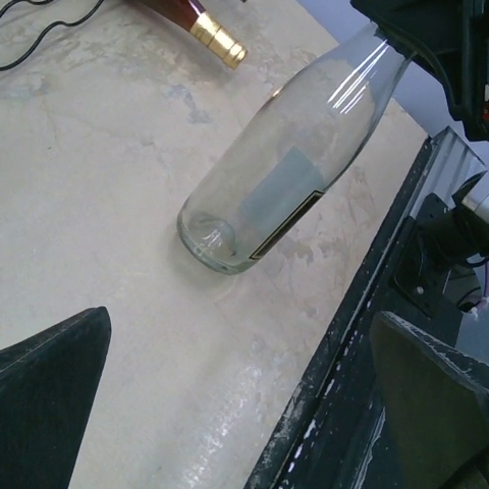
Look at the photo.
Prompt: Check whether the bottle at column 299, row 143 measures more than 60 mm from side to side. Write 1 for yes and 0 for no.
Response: 1

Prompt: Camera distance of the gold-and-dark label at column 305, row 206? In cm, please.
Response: approx. 34.0 cm

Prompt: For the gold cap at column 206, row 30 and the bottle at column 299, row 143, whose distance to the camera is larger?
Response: the gold cap

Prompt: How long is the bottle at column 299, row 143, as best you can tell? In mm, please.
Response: approx. 227 mm

